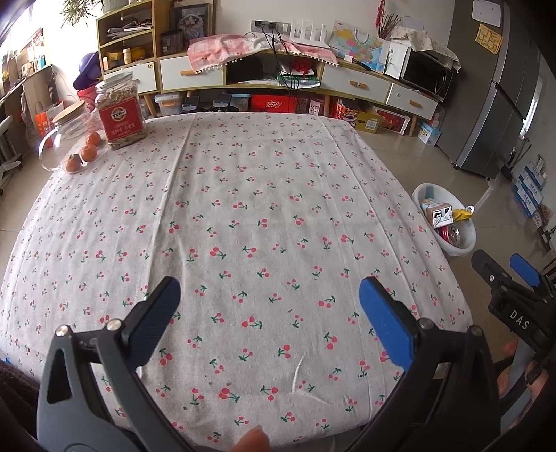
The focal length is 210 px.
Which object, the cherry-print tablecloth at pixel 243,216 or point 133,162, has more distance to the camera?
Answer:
point 133,162
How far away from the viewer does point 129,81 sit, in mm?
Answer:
approx. 281 millimeters
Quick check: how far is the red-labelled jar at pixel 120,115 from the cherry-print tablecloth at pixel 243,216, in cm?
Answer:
approx. 32.5 centimeters
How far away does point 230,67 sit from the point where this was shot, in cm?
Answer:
approx. 97.7 centimeters
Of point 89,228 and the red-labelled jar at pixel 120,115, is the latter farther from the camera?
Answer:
yes
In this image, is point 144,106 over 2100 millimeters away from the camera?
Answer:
no
